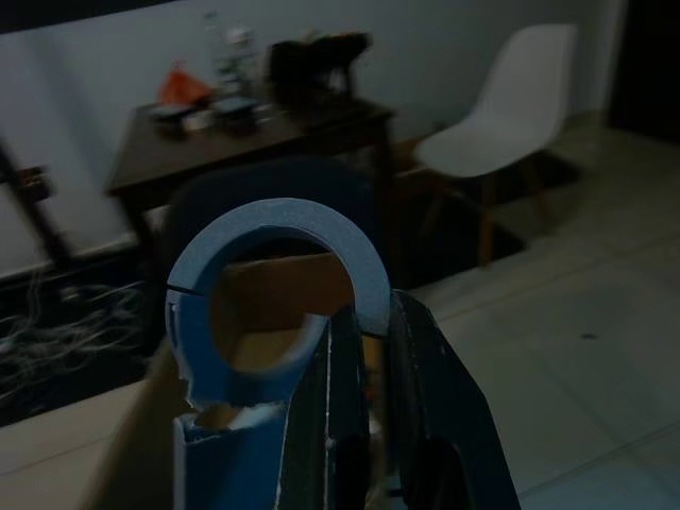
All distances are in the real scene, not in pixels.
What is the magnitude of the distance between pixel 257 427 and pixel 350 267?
4.7 cm

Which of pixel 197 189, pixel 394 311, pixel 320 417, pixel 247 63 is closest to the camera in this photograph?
pixel 320 417

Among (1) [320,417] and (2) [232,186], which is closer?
(1) [320,417]

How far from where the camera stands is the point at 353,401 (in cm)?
7.1

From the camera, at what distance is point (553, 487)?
885 mm

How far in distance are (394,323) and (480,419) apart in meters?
0.03

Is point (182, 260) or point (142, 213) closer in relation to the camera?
point (182, 260)

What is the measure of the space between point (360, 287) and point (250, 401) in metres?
0.04

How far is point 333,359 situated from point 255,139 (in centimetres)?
96.6

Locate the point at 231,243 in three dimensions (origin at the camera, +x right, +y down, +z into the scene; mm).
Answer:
(-27, -1, 109)

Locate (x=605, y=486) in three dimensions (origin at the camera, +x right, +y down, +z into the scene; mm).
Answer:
(535, 478, 869)

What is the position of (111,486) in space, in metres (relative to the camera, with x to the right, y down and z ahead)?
(-0.241, 0.251, 0.456)

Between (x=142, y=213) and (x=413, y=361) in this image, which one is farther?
(x=142, y=213)

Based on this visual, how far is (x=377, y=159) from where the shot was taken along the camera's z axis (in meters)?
1.04

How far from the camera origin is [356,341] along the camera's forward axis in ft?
0.28

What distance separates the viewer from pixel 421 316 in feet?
0.29

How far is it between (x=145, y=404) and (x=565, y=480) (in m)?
0.84

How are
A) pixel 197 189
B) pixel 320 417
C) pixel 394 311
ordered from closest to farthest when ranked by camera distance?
pixel 320 417 < pixel 394 311 < pixel 197 189

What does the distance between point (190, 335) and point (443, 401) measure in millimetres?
65

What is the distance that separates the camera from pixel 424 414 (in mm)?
68

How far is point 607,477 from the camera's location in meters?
0.88

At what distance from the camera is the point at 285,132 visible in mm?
1005

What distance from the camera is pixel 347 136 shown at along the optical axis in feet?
3.23
